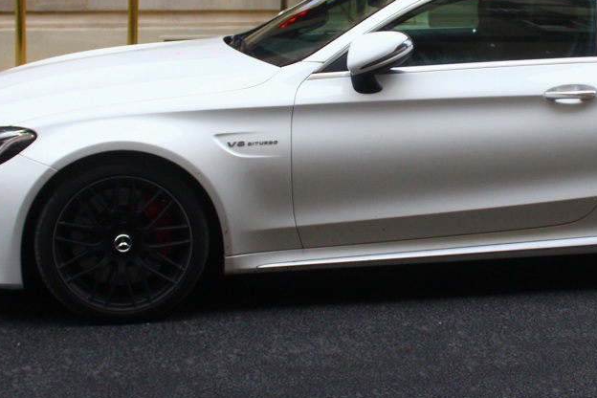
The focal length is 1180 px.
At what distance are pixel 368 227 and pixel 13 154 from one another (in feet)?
5.10

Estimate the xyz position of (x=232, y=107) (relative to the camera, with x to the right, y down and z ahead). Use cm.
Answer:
(-29, -40, 514)

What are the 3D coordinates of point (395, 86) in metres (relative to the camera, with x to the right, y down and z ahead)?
(0.43, -0.50, 5.21)

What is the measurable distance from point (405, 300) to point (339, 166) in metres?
0.79

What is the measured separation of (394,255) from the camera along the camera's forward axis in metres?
5.36

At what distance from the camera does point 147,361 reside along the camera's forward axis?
15.9 feet

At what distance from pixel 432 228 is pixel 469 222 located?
170 mm

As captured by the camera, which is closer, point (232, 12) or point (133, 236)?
point (133, 236)

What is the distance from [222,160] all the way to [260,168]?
0.17m

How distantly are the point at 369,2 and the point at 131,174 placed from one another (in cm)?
148

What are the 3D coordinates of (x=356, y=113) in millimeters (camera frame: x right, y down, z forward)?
(255, -378, 5194)

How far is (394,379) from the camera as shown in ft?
15.2

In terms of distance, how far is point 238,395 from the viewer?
14.8 ft

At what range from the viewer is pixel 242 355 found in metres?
4.91

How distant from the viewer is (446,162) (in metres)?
5.25

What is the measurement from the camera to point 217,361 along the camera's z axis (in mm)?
4848

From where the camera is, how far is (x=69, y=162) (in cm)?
502

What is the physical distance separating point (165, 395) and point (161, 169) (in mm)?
1038

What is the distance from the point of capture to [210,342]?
5053 millimetres

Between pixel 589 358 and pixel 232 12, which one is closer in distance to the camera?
pixel 589 358
